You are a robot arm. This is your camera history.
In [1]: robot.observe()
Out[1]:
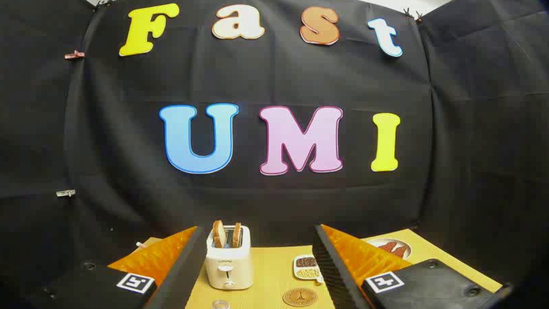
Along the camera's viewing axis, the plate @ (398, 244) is 672 millimeters out.
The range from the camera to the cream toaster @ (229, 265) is 471 millimeters.
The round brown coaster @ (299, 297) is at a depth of 464 millimeters.
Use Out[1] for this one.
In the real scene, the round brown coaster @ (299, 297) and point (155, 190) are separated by 663 millimeters, point to point.
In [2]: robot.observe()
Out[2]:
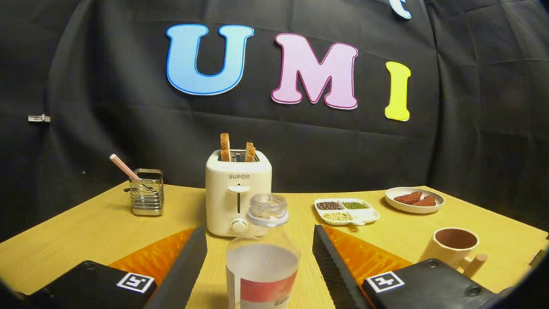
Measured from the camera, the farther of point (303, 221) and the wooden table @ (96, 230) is point (303, 221).
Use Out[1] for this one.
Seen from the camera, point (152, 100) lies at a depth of 752 millimeters.
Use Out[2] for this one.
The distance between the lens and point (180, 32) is 605 millimeters.
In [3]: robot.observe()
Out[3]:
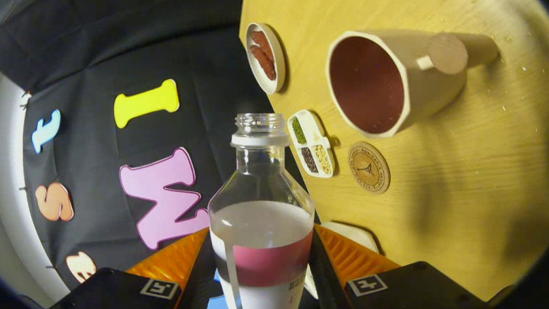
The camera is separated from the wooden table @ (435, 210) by 225 millimeters.
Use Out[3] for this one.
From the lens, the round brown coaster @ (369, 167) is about 337 millimeters away.
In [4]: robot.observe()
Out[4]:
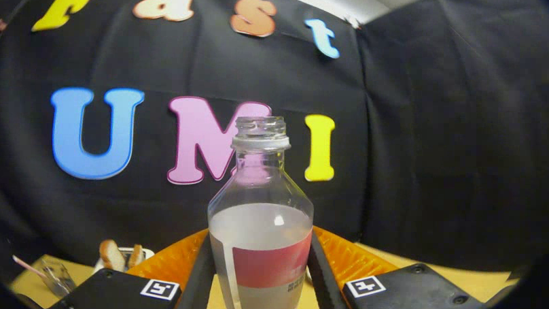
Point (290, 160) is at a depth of 802 millimeters.
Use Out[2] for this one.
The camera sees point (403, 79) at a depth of 843 millimeters.
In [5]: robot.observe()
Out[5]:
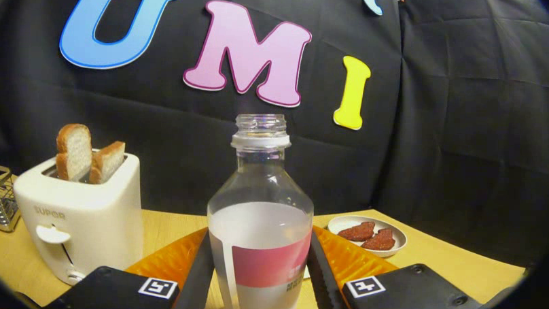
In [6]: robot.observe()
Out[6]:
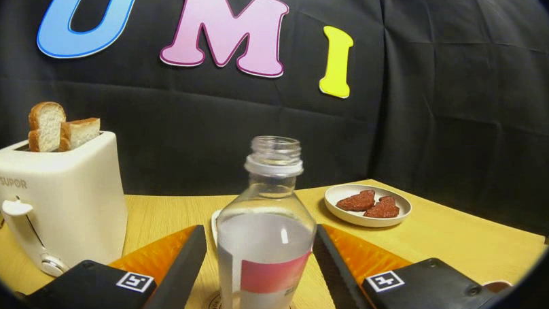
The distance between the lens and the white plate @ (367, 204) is 423 millimeters.
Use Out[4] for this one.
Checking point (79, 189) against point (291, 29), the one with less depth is point (79, 189).
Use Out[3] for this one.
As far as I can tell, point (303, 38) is 363 millimeters from the camera.
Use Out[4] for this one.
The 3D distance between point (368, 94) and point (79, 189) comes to 1328 millimeters.
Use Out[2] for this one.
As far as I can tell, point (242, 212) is 365 millimeters from the camera.
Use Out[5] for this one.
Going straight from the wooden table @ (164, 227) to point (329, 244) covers 344 millimeters.
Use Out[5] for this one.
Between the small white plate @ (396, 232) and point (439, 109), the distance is 706 millimeters.
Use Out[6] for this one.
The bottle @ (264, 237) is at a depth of 110 millimeters.
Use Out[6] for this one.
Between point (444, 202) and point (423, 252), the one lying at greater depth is point (444, 202).
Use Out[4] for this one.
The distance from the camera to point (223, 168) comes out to 670 millimeters.
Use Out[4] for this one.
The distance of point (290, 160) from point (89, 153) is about 661 millimeters.
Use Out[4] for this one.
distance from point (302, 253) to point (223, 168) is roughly 583 millimeters
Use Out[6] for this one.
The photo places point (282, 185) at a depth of 121 millimeters.
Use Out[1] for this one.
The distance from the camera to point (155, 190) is 772 millimeters.
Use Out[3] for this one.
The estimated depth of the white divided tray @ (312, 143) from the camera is 490 millimeters.
